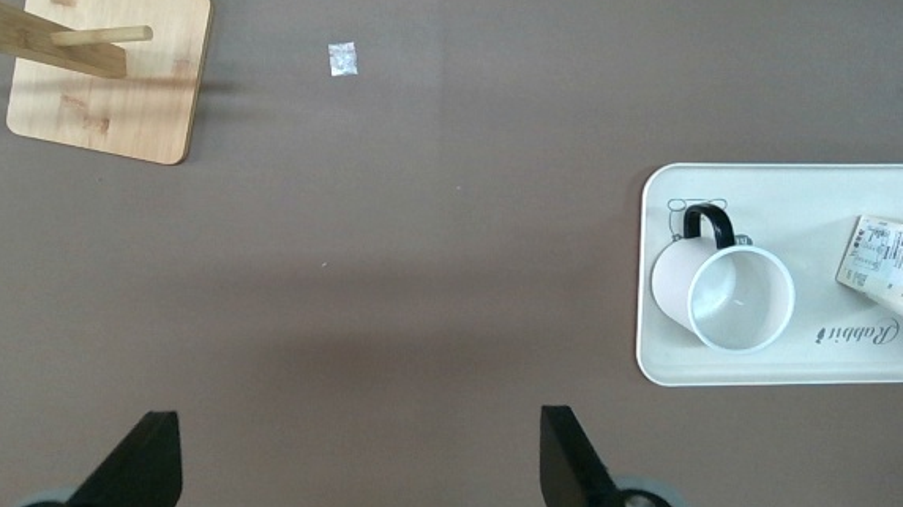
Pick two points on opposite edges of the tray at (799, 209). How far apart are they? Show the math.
Physical size ≈ 21.9 cm
Edge pixels: (769, 165), (769, 383)
Apparent size = 383 - 165 = 218 px
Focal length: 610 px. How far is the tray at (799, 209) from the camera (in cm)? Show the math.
Distance from the camera = focal length × physical size / apparent size = 610 × 21.9 / 218 = 61.3 cm
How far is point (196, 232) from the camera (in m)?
0.575
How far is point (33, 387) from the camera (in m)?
0.576
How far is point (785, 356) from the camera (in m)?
0.609
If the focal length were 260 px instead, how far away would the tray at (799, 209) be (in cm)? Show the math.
Distance from the camera = focal length × physical size / apparent size = 260 × 21.9 / 218 = 26.1 cm
